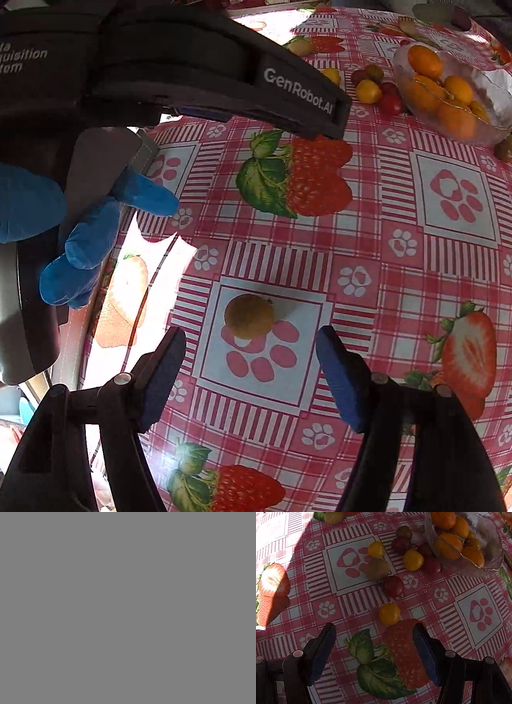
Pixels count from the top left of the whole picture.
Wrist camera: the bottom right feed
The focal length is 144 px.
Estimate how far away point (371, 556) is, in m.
0.16
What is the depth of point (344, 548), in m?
0.17
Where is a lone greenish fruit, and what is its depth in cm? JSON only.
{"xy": [334, 516], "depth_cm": 17.3}
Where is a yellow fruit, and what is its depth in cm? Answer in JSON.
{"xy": [389, 614], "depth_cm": 12.8}
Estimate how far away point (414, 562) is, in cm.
14.9
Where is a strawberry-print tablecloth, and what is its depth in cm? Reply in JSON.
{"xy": [279, 534], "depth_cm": 18.2}
